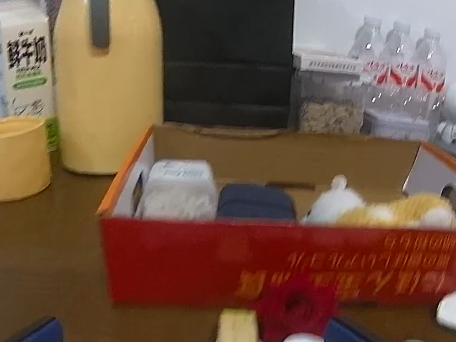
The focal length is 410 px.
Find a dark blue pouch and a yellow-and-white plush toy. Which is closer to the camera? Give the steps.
Dark blue pouch: pixel (255, 202), depth ≈ 35.4 cm
Yellow-and-white plush toy: pixel (378, 210), depth ≈ 27.7 cm
Depths: 27.7 < 35.4
Answer: yellow-and-white plush toy
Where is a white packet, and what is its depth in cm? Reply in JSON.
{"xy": [180, 189], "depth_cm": 36.2}
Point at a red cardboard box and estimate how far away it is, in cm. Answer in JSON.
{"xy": [312, 261], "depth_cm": 25.1}
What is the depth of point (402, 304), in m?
0.269
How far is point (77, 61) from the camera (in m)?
0.440
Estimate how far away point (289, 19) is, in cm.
53.7
